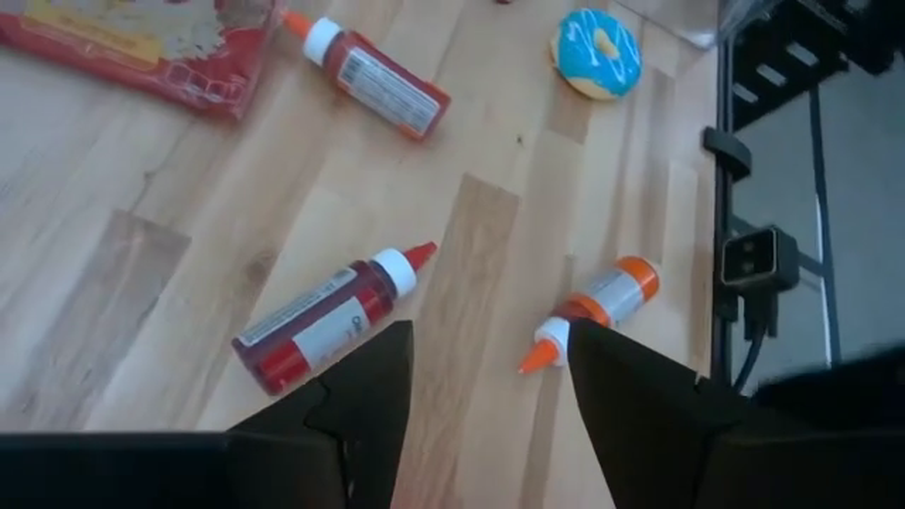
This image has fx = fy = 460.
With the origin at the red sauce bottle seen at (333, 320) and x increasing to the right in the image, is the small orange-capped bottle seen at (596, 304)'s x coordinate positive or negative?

positive

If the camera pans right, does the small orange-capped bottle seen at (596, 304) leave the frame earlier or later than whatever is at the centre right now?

later

